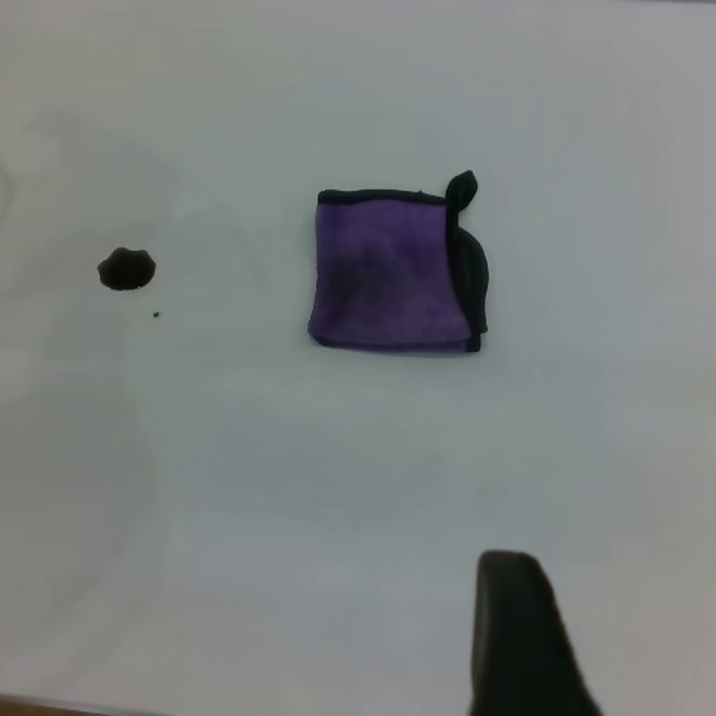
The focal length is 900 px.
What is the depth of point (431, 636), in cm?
47.1
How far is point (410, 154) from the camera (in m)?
0.64
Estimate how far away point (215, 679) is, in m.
0.47
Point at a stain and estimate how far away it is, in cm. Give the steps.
Position in the image: (127, 269)
Endpoints: (97, 269), (154, 269)
Apparent size = 154 - 97 = 57 px
Real size: about 3.9 cm
Distance from the camera = focal length * real size / apparent size = 900 * 3.9 / 57 = 61.6 cm
